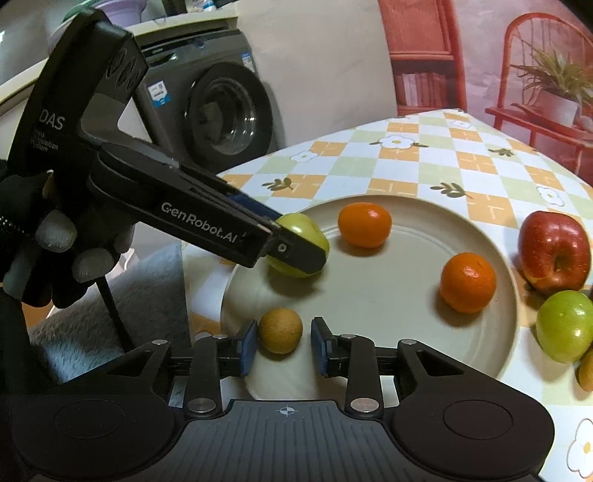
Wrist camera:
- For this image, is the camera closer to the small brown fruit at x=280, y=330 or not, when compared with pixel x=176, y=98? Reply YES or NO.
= YES.
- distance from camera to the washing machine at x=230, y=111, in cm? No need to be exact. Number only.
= 106
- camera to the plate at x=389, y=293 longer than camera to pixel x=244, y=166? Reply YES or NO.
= NO.
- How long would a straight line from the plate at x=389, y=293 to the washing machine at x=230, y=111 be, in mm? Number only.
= 1141
